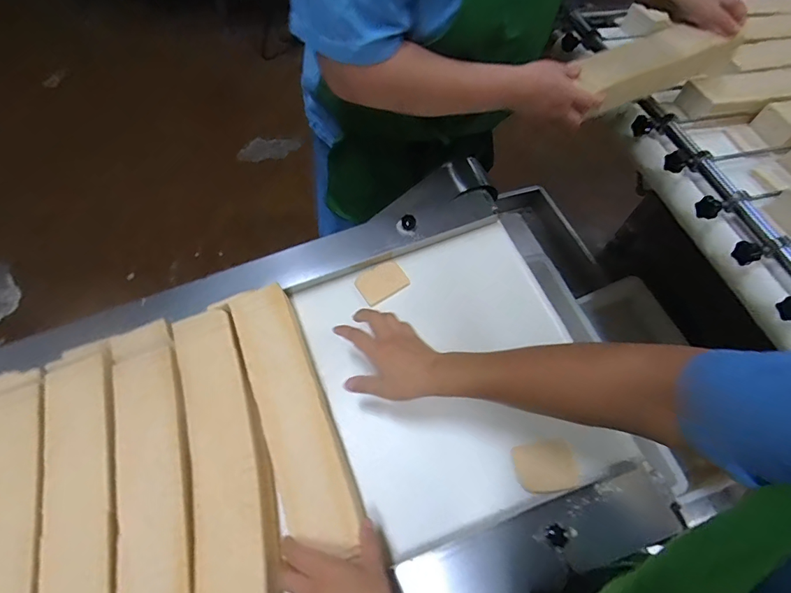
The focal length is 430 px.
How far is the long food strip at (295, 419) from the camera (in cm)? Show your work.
Edges: (245, 292), (339, 555)
True size ≈ 35.9 cm
Apparent size = √((339 - 245)² + (555 - 292)²) = 279 px
Distance = focal length · true size / apparent size = 430 · 35.9 / 279 = 55.3 cm
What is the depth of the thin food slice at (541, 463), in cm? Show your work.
Edges: (514, 466), (578, 466)
True size ≈ 8.0 cm
Apparent size = 578 - 514 = 64 px
Distance = focal length · true size / apparent size = 430 · 8.0 / 64 = 53.8 cm
